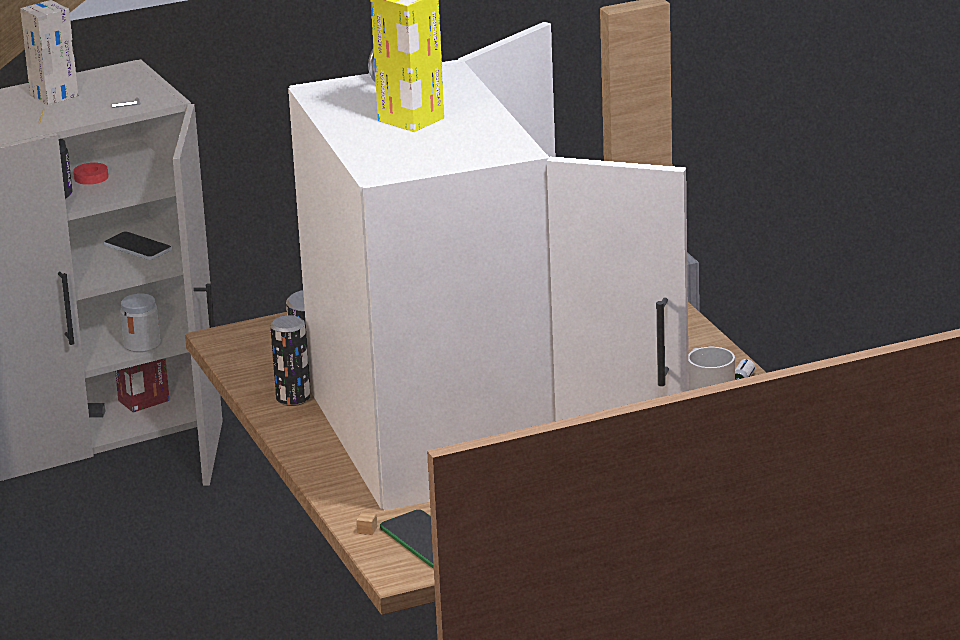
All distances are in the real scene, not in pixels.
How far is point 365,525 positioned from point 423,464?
130 millimetres

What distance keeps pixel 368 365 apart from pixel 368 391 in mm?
47

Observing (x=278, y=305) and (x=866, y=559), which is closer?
(x=866, y=559)

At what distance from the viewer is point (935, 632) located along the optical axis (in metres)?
4.287

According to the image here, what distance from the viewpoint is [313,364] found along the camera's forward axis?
15.576 ft

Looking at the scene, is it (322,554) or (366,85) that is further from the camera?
(322,554)

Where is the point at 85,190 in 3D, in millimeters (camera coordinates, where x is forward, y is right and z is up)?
(6367, -814, 267)

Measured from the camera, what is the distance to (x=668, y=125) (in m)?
5.936

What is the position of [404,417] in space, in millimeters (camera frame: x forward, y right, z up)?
(4404, -108, -139)

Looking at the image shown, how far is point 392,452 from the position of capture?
4.422m

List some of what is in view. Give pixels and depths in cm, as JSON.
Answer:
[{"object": "battery", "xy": [744, 369], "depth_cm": 475.6}]

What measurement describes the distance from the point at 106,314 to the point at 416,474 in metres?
2.339

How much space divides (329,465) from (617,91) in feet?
4.960

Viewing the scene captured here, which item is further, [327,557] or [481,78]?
[327,557]

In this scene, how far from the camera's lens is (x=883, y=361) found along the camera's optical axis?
4.063 m

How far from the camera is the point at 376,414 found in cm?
439.6

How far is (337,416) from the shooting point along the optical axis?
4.642 metres

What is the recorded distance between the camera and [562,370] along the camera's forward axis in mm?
4438
